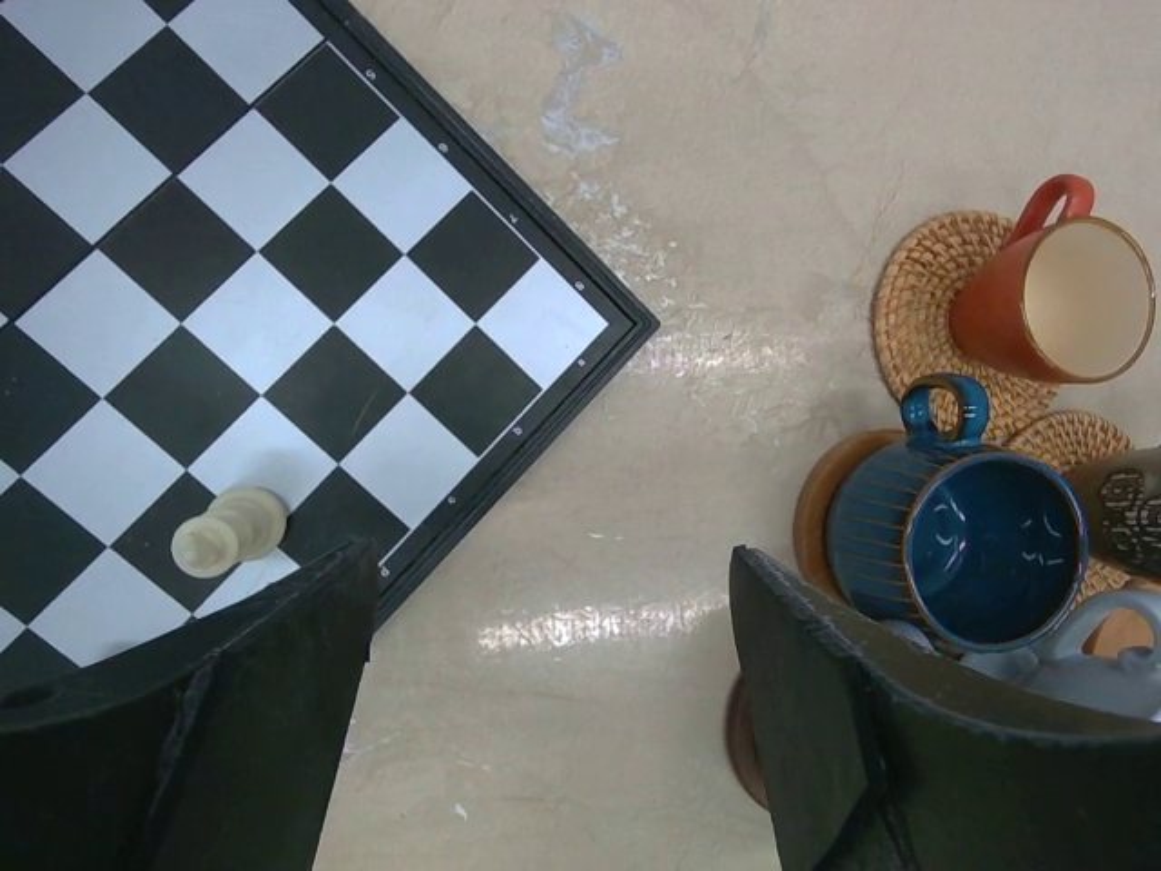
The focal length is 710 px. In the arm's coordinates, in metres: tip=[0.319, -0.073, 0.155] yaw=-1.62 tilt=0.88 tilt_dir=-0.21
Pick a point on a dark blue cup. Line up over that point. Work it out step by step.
Dark blue cup: at (980, 541)
Spot straight below the gripper: (500, 508)
Error right in the picture ≈ 0.200 m
Error up in the picture ≈ -0.015 m
Picture right, in the arm's axes = (cos(yaw), sin(yaw)) = (cos(-1.62), sin(-1.62)) = (-0.049, -0.999)
Picture up, in the arm's axes = (-sin(yaw), cos(yaw)) = (0.999, -0.049)
Move = error right × picture right + error up × picture up = 0.200 × (-0.049, -0.999) + (-0.015) × (0.999, -0.049) = (-0.025, -0.199) m
Target = tip + move = (0.319, -0.073) + (-0.025, -0.199) = (0.294, -0.272) m
Length of the move = √((-0.025)² + (-0.199)²) = 0.201 m
Already lined up (within 0.02 m)? 0.201 ≥ 0.02, so no
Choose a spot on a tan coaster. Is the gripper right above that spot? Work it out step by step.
Tan coaster: at (815, 527)
Spot straight below the gripper: (500, 508)
Error right in the picture ≈ 0.135 m
Error up in the picture ≈ -0.009 m
Picture right, in the arm's axes = (cos(yaw), sin(yaw)) = (cos(-1.62), sin(-1.62)) = (-0.049, -0.999)
Picture up, in the arm's axes = (-sin(yaw), cos(yaw)) = (0.999, -0.049)
Move = error right × picture right + error up × picture up = 0.135 × (-0.049, -0.999) + (-0.009) × (0.999, -0.049) = (-0.016, -0.134) m
Target = tip + move = (0.319, -0.073) + (-0.016, -0.134) = (0.303, -0.207) m
Length of the move = √((-0.016)² + (-0.134)²) = 0.135 m
Lined up (within 0.02 m)? 0.135 ≥ 0.02, so no
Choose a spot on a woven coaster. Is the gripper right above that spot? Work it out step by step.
Woven coaster: at (920, 314)
Spot straight below the gripper: (500, 508)
Error right in the picture ≈ 0.188 m
Error up in the picture ≈ 0.084 m
Picture right, in the arm's axes = (cos(yaw), sin(yaw)) = (cos(-1.62), sin(-1.62)) = (-0.049, -0.999)
Picture up, in the arm's axes = (-sin(yaw), cos(yaw)) = (0.999, -0.049)
Move = error right × picture right + error up × picture up = 0.188 × (-0.049, -0.999) + 0.084 × (0.999, -0.049) = (0.075, -0.192) m
Target = tip + move = (0.319, -0.073) + (0.075, -0.192) = (0.394, -0.265) m
Length of the move = √(0.075² + (-0.192)²) = 0.206 m
Lined up (within 0.02 m)? 0.206 ≥ 0.02, so no
